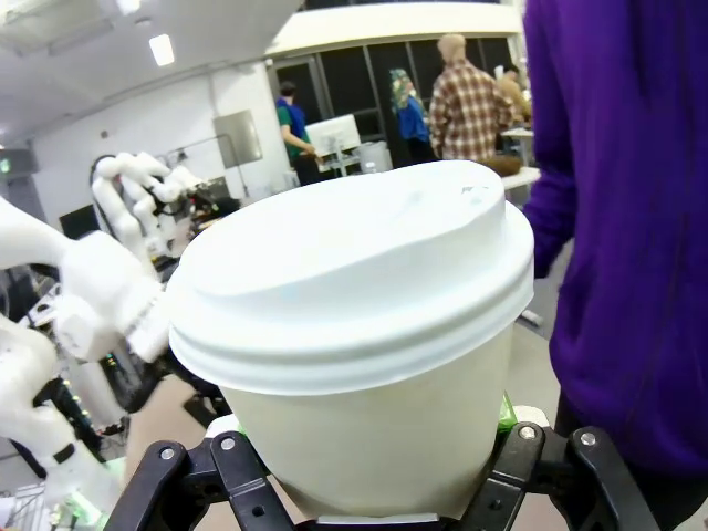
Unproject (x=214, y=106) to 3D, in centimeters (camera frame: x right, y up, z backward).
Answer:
(-206.2, 247.6, -536.9)

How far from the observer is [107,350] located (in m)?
0.471

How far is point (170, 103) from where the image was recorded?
5.127 meters

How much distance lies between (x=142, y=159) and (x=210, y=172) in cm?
365.4

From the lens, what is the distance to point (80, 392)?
2054 millimetres

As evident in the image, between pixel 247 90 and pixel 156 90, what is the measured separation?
1.381m

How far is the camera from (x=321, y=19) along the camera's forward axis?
17.377 feet

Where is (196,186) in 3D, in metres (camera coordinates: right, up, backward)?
(-0.853, 0.477, -2.042)

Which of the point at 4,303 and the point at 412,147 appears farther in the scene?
the point at 412,147

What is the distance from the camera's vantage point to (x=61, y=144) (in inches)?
181.52

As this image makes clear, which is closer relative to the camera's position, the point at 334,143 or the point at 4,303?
the point at 4,303

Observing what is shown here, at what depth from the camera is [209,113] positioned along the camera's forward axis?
5377 millimetres

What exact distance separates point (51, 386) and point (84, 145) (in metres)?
4.575

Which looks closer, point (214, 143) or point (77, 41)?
point (77, 41)

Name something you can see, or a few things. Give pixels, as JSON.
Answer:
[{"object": "cup", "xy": [365, 433]}]

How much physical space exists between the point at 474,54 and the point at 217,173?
4.686 m

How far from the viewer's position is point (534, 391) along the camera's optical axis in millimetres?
1663

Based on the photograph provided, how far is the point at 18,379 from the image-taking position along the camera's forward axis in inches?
20.45
